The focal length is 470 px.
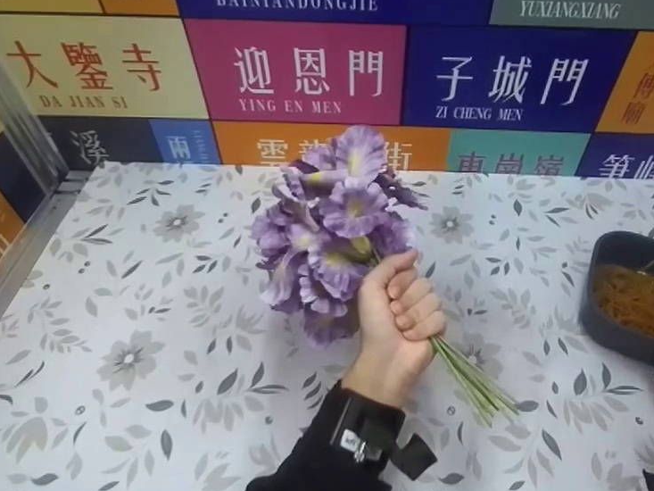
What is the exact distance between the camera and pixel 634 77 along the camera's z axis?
2.074ft

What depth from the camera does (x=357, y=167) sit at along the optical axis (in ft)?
1.514

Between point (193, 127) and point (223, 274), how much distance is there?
269mm

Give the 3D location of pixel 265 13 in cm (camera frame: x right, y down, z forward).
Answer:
(-8.2, -30.9, 62.5)

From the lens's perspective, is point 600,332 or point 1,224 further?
point 1,224

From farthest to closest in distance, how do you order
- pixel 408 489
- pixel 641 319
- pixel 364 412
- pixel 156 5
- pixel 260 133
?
pixel 260 133 → pixel 156 5 → pixel 641 319 → pixel 408 489 → pixel 364 412

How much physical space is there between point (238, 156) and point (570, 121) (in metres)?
0.549

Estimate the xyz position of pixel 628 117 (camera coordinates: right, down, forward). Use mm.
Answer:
(466, -197, 680)

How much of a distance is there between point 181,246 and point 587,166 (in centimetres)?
67.2

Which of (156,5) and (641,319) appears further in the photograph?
(156,5)

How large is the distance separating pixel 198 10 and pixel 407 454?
0.593 metres

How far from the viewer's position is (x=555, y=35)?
60.4 centimetres

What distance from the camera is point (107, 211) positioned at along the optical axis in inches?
30.61

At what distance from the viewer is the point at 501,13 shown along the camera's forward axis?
0.587 m

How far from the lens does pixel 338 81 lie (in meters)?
0.693

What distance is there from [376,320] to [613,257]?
15.73 inches

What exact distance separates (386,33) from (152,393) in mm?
544

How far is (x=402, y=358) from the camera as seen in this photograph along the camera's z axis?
0.414 metres

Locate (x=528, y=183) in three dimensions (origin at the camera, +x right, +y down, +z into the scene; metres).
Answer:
(0.344, -0.105, 0.769)

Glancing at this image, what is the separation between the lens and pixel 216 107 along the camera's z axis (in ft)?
2.467

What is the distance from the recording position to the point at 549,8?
0.574 meters

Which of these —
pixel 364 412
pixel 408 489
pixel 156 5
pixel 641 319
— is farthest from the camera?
pixel 156 5
